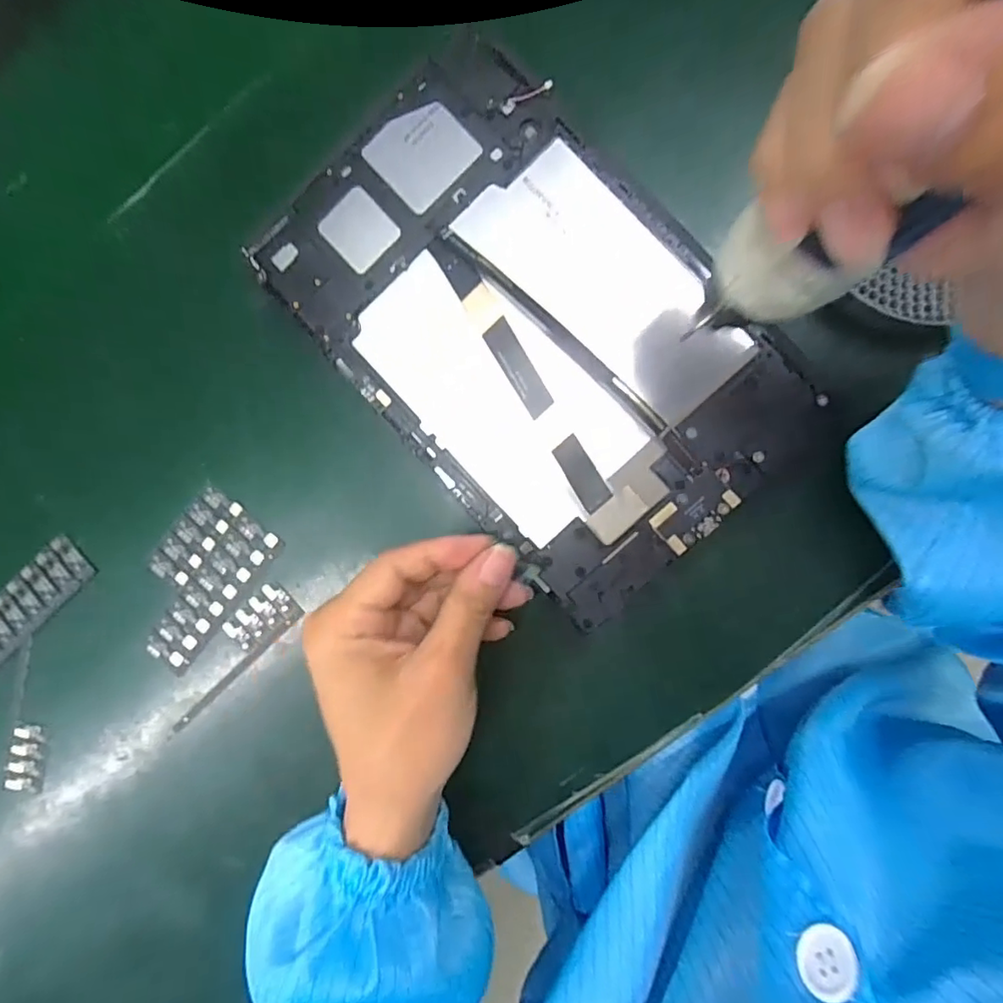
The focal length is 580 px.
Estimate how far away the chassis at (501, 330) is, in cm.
25.7
